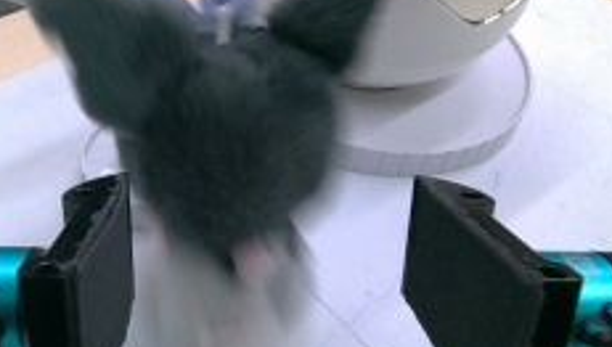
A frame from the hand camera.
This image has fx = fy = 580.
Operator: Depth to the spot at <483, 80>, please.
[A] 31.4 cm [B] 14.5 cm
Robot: A
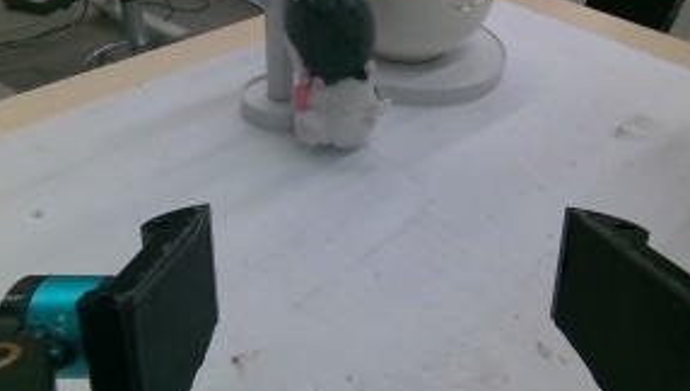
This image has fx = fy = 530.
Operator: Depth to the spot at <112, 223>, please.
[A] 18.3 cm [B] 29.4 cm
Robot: B
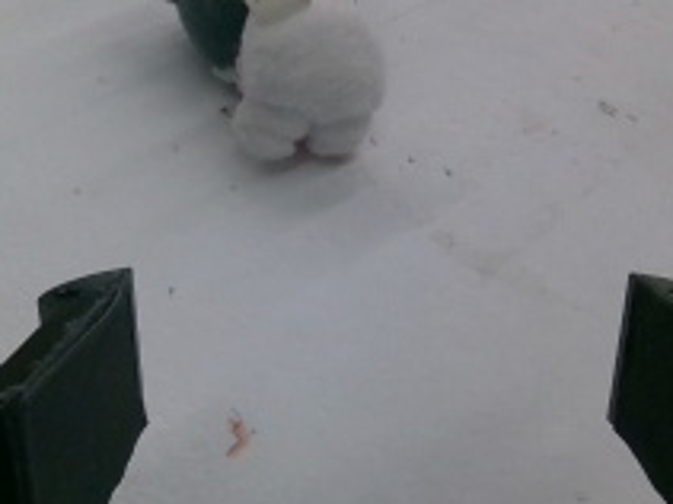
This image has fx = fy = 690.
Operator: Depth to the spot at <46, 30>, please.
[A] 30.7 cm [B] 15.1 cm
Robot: A
